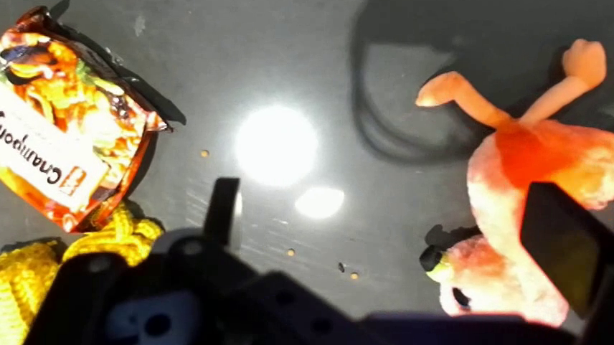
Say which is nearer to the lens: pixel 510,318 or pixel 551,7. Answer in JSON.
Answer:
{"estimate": "pixel 510,318"}
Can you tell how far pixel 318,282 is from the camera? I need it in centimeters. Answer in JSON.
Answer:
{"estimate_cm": 46.2}
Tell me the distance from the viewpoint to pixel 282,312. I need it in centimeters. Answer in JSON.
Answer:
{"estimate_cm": 8.8}
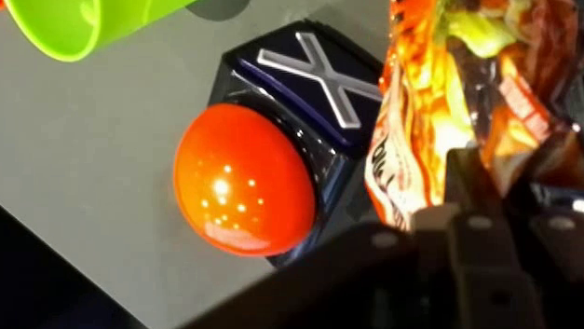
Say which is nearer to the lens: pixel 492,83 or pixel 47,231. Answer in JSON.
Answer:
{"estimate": "pixel 492,83"}
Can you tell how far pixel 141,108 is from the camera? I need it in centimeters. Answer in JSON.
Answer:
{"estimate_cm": 55.6}
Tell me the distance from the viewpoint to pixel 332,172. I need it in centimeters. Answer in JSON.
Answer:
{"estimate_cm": 34.3}
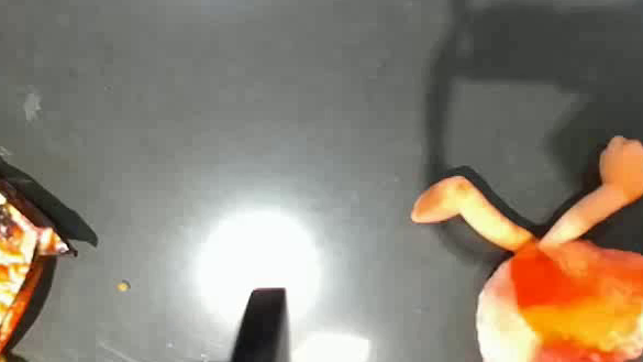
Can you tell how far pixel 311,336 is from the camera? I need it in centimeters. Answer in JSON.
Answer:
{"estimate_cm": 48.4}
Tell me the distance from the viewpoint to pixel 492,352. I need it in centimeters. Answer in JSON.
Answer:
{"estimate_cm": 42.8}
